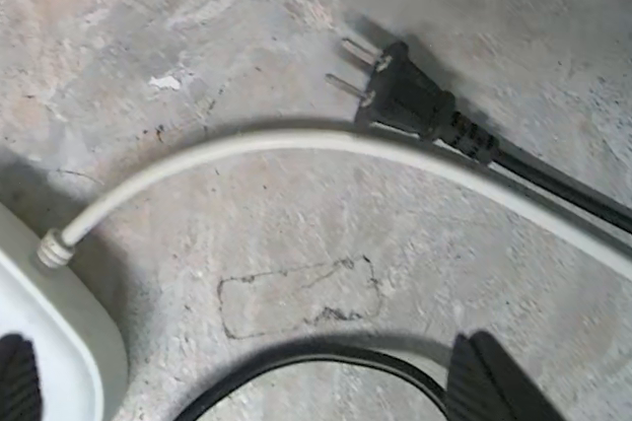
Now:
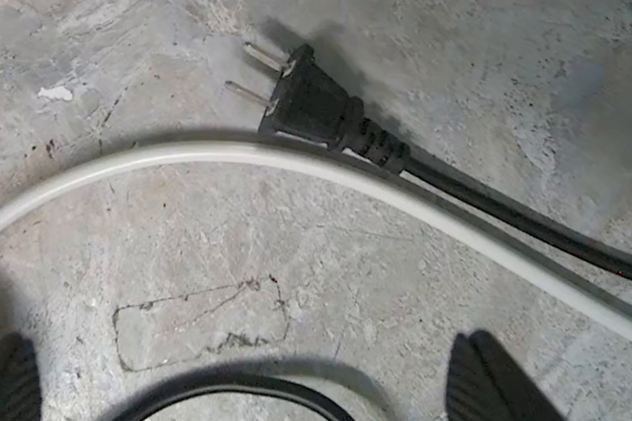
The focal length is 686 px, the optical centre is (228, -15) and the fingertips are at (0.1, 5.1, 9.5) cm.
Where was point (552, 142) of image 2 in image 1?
out of view
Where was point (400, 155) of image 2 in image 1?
[488, 147]
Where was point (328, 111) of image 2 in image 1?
[422, 104]
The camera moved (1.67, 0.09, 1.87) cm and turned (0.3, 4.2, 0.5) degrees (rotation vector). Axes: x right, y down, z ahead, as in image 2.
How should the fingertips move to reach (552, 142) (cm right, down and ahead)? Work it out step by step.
In image 1: out of view, so can't triangulate
Estimated depth ≈ 22.0 cm
Right of the camera ≈ 10.4 cm
Down from the camera ≈ 4.7 cm
From the fingertips = (right, down, depth) - fingertips = (10.4, 4.7, 22.0) - (0.1, 5.1, 9.5) = (10.3, -0.4, 12.5) cm
Is that point where the fingertips would close? no
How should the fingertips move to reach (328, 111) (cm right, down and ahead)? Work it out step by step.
In image 1: (422, 104)
Lens distortion: small
Without the rotation = (422, 104) rotated by (-0.3, -4.2, -0.5) degrees = (370, 104)
Shift in x = 370 - 328 = 42 px
Pixels from centre = 370 - 228 = 142 px
Depth = (focal length * move right - pixels from centre * move ahead) / shift = (686 * 1.67 - 142 * 1.87) / 42 = (1145.62 - 265.54) / 42 = 880.08 / 42 = 21.0 cm
Right of the camera ≈ 3.1 cm
Down from the camera ≈ 3.6 cm
From the fingertips = (right, down, depth) - fingertips = (3.1, 3.6, 21.0) - (0.1, 5.1, 9.5) = (3.0, -1.5, 11.5) cm
Is that point where the fingertips would close? no
